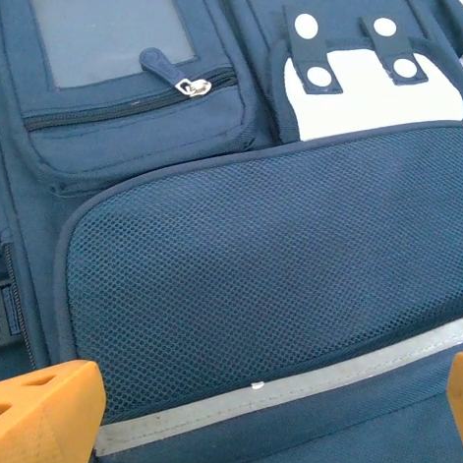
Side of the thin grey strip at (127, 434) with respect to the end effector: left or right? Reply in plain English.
Horizontally, the thin grey strip at (127, 434) is offset from the gripper to the left.
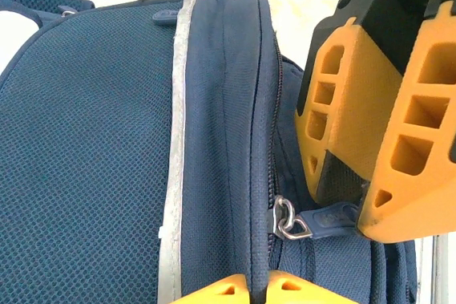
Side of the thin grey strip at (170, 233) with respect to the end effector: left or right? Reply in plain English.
Horizontally, the thin grey strip at (170, 233) is offset from the gripper to the left.
